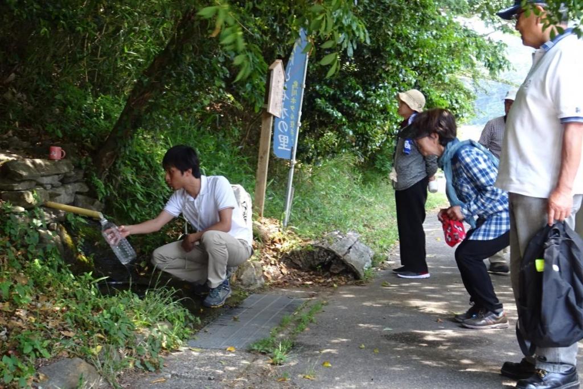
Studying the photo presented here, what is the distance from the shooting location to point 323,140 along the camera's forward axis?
11492 millimetres

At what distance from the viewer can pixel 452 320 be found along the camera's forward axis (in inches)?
214

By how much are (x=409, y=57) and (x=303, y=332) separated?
6.96m

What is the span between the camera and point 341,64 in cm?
1111

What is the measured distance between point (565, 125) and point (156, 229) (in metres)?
3.43

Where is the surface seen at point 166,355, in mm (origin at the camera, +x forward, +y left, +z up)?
(4461, 834, -1076)

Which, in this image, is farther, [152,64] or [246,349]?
[152,64]

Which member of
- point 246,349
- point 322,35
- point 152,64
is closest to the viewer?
point 322,35

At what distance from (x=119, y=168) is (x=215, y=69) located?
1.47 metres

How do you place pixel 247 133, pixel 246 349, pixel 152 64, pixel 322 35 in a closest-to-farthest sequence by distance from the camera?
pixel 322 35
pixel 246 349
pixel 152 64
pixel 247 133

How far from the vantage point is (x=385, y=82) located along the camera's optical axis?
11.1m

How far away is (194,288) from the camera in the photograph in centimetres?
614

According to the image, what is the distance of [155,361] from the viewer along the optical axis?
14.0ft

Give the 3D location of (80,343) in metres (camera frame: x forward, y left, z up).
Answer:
(4.16, 1.31, -0.93)

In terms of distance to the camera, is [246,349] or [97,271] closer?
[246,349]

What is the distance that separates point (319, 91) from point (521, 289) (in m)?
7.48

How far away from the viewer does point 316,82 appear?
11.1 meters

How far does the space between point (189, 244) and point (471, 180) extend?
7.94ft

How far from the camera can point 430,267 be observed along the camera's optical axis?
25.8 feet

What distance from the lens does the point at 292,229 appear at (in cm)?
846

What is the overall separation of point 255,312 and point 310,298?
796 millimetres

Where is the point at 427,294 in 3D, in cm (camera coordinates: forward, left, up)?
(641, -131, -96)

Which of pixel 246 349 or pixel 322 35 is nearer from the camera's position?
pixel 322 35
